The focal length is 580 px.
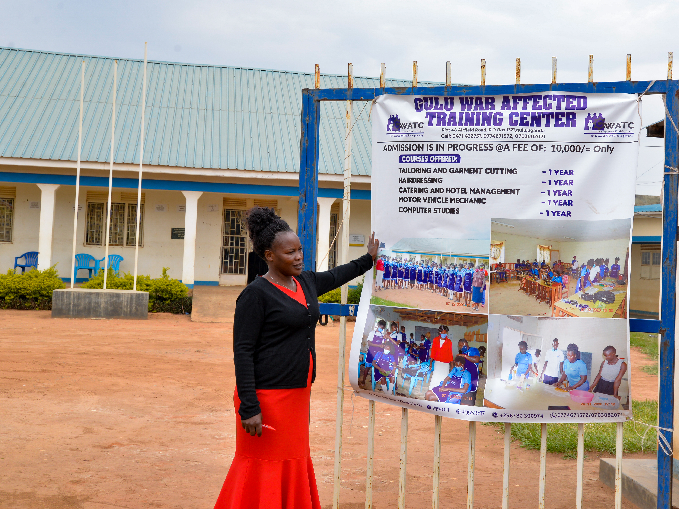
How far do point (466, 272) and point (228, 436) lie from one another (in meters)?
3.30

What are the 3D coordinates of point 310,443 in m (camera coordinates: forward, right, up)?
(5.12, -0.25, -1.67)

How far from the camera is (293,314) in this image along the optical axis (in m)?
2.64

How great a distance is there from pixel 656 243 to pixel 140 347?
14.1 m

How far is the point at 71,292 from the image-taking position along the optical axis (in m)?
12.2

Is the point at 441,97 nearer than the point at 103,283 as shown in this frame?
Yes

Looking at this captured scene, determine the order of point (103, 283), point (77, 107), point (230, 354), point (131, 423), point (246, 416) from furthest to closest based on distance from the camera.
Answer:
point (77, 107)
point (103, 283)
point (230, 354)
point (131, 423)
point (246, 416)

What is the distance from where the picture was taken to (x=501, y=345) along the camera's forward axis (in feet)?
9.16

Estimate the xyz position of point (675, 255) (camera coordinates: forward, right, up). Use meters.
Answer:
(2.68, 1.56, -0.01)

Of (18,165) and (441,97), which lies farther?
(18,165)

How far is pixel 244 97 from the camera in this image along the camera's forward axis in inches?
682

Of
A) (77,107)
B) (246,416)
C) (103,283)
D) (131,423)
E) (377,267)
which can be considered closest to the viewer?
(246,416)

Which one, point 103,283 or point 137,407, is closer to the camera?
point 137,407

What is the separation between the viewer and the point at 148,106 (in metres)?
16.4

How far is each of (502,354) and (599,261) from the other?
64cm

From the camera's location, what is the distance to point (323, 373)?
840 centimetres

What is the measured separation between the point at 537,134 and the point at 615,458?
116 inches

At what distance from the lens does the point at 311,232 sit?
124 inches

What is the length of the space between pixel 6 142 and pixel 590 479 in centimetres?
1504

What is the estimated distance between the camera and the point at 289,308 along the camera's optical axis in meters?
2.65

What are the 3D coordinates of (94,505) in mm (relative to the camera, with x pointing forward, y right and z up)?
(3615, -1521, -1560)

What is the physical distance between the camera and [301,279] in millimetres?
2864

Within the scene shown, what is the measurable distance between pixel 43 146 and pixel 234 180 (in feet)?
15.5
